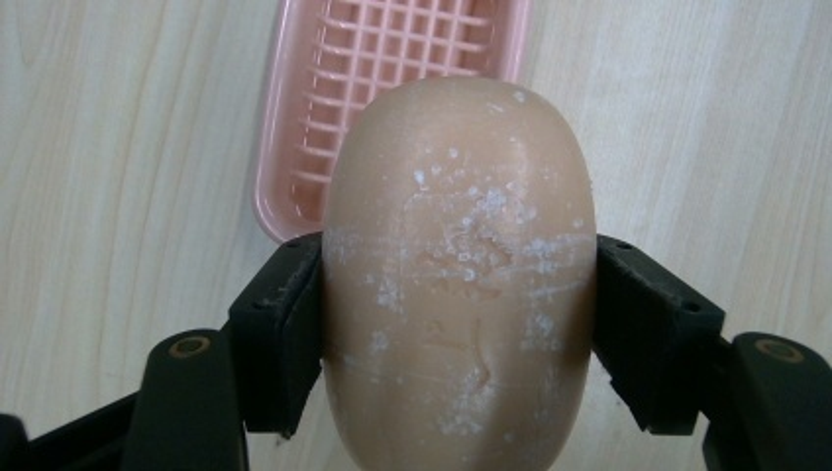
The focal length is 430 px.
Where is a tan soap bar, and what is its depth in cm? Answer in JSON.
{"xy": [460, 220], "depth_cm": 7.3}
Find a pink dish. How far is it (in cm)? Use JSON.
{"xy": [356, 46], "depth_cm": 16.6}
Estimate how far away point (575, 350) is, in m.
0.082
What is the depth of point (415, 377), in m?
0.074
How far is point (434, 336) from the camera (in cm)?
7.4
